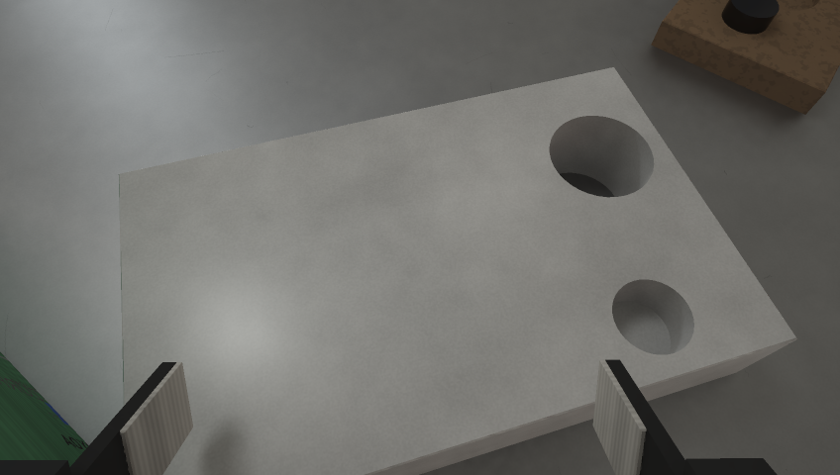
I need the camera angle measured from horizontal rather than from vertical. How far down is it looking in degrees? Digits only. 60
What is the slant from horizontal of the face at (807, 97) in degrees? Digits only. 90
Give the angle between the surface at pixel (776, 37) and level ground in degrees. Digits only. 0
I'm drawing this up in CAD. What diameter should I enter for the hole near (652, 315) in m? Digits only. 0.026
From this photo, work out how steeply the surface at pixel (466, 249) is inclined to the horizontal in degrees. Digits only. 0
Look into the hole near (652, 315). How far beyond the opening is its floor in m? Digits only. 0.018
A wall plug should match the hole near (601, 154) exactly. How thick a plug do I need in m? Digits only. 0.040
